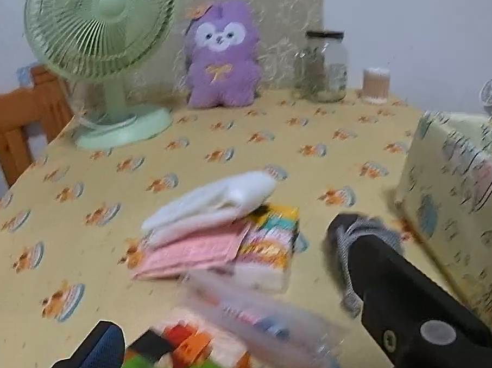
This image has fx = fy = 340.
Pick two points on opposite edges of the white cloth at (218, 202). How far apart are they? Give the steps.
Real span ≈ 10.3 cm
Edge pixels: (141, 230), (274, 183)
Span in the image = √((274 − 141)² + (230 − 183)²) = 141 px
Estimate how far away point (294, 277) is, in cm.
23.8
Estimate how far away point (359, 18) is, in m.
0.609
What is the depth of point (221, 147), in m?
0.433
